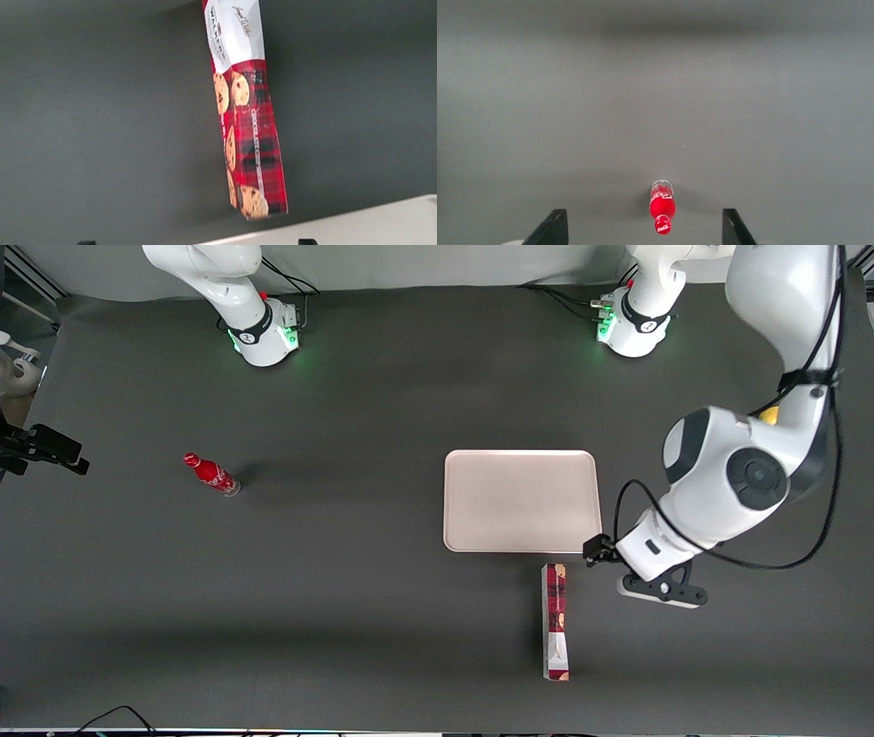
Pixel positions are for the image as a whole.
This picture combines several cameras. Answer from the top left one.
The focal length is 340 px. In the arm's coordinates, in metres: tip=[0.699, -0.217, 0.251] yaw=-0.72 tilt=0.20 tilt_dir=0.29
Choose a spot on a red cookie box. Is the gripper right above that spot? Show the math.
Red cookie box: at (243, 127)
Spot straight below the gripper: (186, 176)
Gap right in the image ≈ 0.051 m
Gap up in the image ≈ 0.055 m
Image right, in the arm's axes = (cos(yaw), sin(yaw)) = (cos(-0.72), sin(-0.72)) = (0.752, -0.659)
Image up, in the arm's axes = (-sin(yaw), cos(yaw)) = (0.659, 0.752)
Move = gap right × image right + gap up × image up = 0.051 × (0.752, -0.659) + 0.055 × (0.659, 0.752) = (0.075, 0.008) m
Target = tip + move = (0.699, -0.217) + (0.075, 0.008) = (0.774, -0.209) m
Distance to move = √(0.075² + 0.008²) = 0.075 m
Lined up (within 0.02 m)? 0.075 ≥ 0.02, so no
